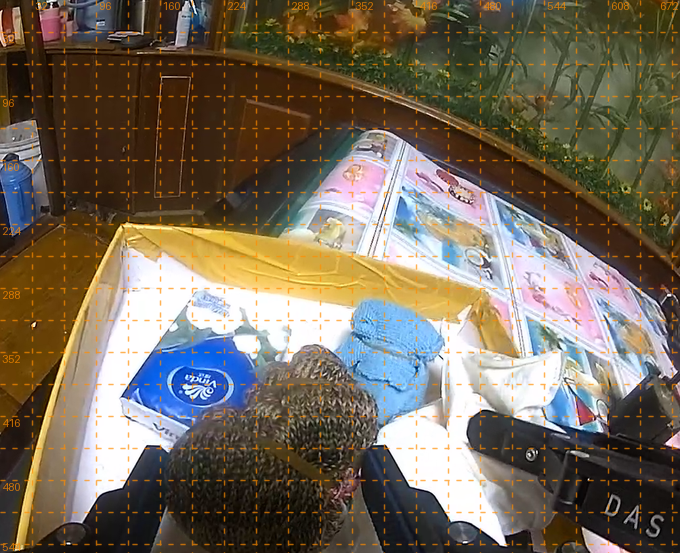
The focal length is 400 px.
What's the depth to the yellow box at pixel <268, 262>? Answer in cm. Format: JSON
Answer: {"estimate_cm": 22.1}
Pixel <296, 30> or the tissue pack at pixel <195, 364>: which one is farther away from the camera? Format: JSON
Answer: {"estimate": "pixel <296, 30>"}
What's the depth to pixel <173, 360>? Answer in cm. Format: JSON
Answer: {"estimate_cm": 15.6}
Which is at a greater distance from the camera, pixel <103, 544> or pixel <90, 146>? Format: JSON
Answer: {"estimate": "pixel <90, 146>"}
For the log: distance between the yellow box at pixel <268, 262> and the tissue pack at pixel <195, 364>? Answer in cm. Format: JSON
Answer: {"estimate_cm": 8.0}
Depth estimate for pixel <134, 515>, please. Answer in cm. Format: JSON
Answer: {"estimate_cm": 6.7}
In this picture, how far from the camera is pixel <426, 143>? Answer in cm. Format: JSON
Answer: {"estimate_cm": 122.0}
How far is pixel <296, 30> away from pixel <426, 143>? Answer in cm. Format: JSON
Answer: {"estimate_cm": 55.5}
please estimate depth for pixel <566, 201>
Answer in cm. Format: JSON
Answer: {"estimate_cm": 119.7}
